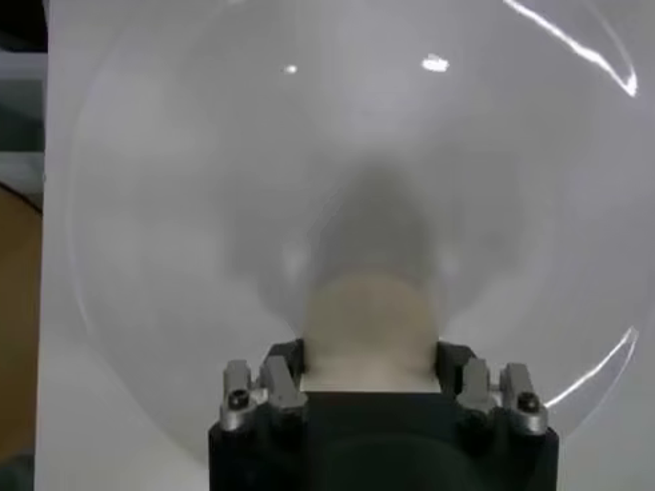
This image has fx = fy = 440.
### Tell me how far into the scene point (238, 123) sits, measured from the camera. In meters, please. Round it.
Approx. 0.25 meters

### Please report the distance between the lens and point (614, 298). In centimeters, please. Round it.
Approx. 24 centimeters

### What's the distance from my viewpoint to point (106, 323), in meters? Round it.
Approx. 0.24 meters

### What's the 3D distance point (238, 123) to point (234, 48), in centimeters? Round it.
Approx. 4 centimeters

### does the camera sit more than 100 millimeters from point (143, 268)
Yes

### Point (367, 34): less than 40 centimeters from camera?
Yes

